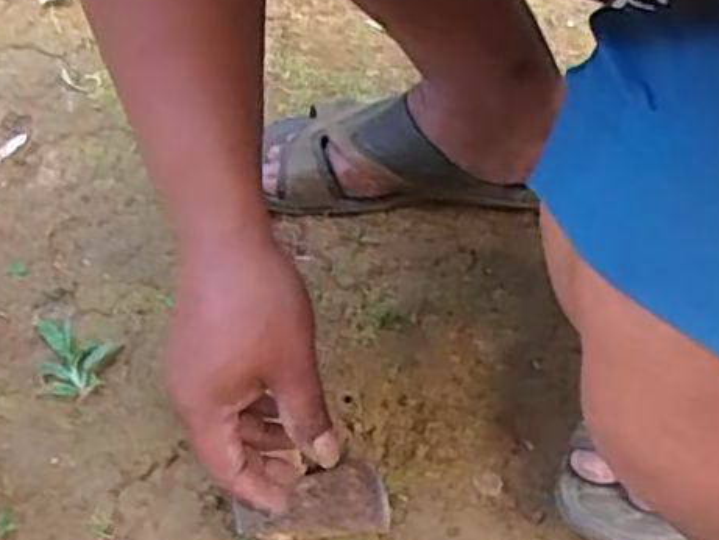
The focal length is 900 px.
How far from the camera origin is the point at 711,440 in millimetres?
210

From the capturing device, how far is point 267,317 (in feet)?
1.392

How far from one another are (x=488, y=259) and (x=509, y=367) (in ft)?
0.303

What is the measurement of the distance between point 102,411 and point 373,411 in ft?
0.575

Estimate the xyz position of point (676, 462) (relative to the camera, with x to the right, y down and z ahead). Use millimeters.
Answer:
(76, 47, 223)

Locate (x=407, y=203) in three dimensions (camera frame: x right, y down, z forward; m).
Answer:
(0.036, -0.050, 0.700)

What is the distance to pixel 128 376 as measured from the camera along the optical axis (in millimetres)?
590

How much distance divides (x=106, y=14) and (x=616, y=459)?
0.973 ft

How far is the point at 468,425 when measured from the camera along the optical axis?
1.885 ft

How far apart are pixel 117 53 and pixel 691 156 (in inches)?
11.05

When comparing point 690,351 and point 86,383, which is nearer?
point 690,351

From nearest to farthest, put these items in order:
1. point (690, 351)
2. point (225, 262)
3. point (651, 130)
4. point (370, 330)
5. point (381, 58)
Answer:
1. point (690, 351)
2. point (651, 130)
3. point (225, 262)
4. point (370, 330)
5. point (381, 58)

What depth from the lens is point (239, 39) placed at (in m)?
0.428

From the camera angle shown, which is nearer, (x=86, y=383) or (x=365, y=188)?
(x=86, y=383)

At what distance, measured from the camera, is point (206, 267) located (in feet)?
1.395

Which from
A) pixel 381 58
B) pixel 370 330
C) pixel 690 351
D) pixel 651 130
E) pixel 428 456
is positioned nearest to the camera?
pixel 690 351

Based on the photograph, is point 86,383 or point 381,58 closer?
point 86,383

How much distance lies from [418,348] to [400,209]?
13.1 centimetres

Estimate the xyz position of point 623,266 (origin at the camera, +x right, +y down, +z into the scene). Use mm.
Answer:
(61, -1, 217)

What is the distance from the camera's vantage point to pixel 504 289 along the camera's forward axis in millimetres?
644

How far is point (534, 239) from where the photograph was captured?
2.227 feet

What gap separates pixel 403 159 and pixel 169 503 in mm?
291

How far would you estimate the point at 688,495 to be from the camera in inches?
8.93
